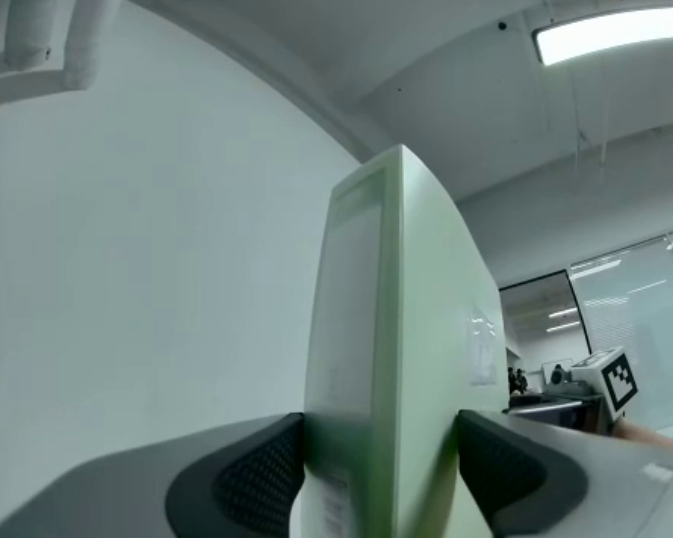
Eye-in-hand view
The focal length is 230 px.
Q1. Would you say the point at 437,496 sits under 5 in away from the camera? Yes or no?
A1. yes

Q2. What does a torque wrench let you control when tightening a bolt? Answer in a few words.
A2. How tight it gets

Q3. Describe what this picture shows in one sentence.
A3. A gripper with two dark textured fingertips holds a pale green, box-like object upright in a room with white walls.

Q4. What is the Euclidean distance between the point at 316,227 and the point near 395,377?
A4. 27.4 in

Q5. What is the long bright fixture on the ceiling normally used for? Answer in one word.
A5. Lighting

Q6. Distance of the point near 395,377 from the lens?
A6. 2.5 in

Q7. Depth check: is the point at 316,227 in front of the point at 561,253 from the camera's point of view? Yes or no?
A7. yes

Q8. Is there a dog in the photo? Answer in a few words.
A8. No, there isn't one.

